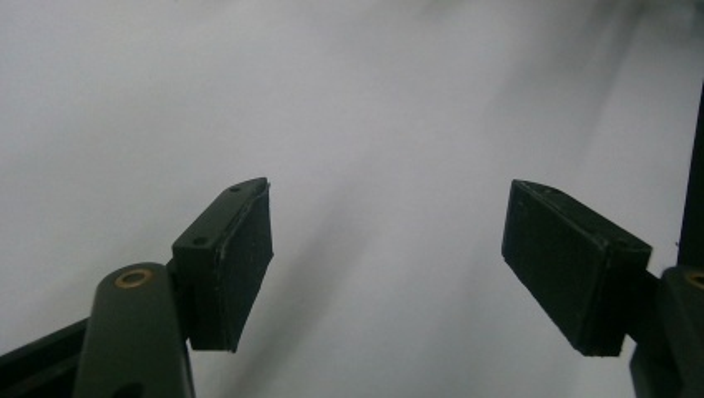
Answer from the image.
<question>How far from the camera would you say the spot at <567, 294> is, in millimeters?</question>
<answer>79mm</answer>
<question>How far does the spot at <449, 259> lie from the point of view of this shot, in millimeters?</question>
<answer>162mm</answer>
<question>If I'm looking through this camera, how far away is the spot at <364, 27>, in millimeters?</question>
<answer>209mm</answer>
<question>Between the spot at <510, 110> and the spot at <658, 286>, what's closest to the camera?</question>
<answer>the spot at <658, 286></answer>
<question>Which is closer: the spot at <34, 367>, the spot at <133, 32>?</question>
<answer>the spot at <34, 367></answer>
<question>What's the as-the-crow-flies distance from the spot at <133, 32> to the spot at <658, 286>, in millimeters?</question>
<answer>220mm</answer>
